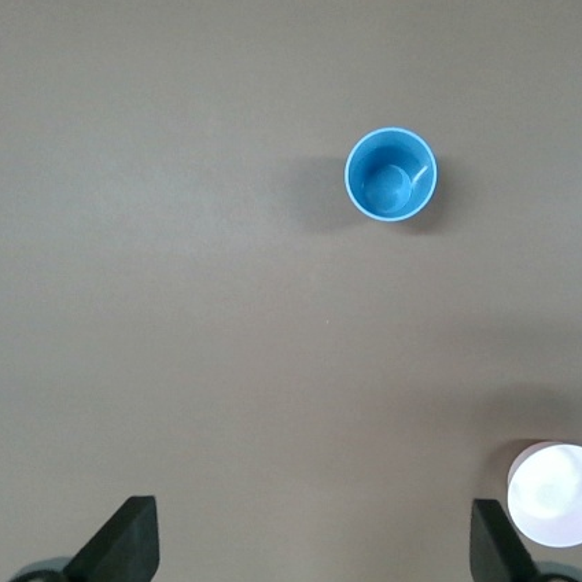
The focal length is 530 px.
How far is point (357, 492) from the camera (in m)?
0.630
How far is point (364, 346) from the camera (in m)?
0.606
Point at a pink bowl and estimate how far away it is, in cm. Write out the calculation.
Location: (563, 496)
Edge pixels: (562, 444), (562, 546)
Span in the image = 546 - 444 = 102 px
Actual span ~ 11.6 cm
Depth = focal length * actual span / span in the image = 530 * 11.6 / 102 = 60.3 cm
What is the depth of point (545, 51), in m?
0.556
